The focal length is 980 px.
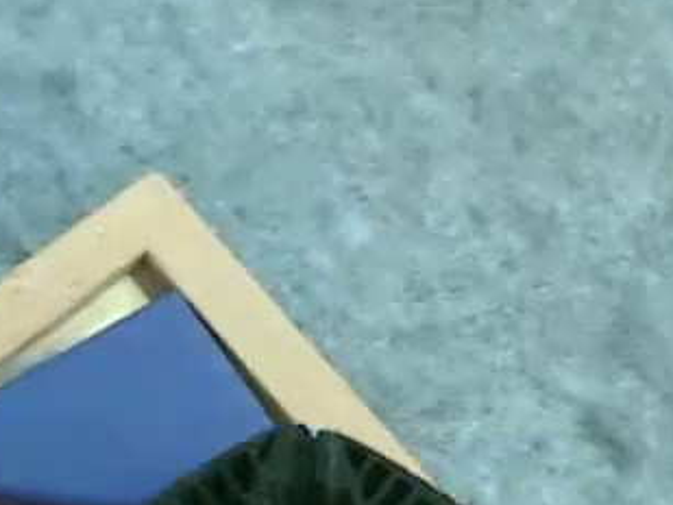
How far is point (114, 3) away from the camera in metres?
0.164

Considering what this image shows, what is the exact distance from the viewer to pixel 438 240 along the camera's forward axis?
165 mm

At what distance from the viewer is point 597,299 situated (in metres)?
0.169

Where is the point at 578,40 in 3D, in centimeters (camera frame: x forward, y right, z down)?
(18.1, 4.5, -3.9)

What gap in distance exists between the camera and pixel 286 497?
114 millimetres

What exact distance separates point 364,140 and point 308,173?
0.038 ft

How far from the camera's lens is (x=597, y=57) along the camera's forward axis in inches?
7.13

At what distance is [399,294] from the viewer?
0.529ft

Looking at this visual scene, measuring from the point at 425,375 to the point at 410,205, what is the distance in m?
0.029

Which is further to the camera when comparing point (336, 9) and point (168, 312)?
point (336, 9)

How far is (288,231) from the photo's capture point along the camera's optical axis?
0.526 ft

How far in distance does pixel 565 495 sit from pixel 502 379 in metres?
0.021

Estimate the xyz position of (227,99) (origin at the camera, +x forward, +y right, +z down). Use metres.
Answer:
(0.164, -0.018, -0.025)

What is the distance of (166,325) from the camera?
0.465ft

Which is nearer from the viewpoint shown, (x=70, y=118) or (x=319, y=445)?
(x=319, y=445)

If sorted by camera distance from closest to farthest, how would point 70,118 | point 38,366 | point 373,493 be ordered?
point 373,493 < point 38,366 < point 70,118

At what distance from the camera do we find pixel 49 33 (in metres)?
0.160

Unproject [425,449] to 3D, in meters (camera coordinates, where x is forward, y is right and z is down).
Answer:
(0.156, 0.014, 0.032)

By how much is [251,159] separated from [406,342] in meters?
0.039

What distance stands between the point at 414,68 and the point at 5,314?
80 millimetres

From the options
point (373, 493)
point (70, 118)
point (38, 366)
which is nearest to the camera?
point (373, 493)

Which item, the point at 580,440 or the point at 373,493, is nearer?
the point at 373,493

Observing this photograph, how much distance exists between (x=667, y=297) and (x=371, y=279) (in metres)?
0.054
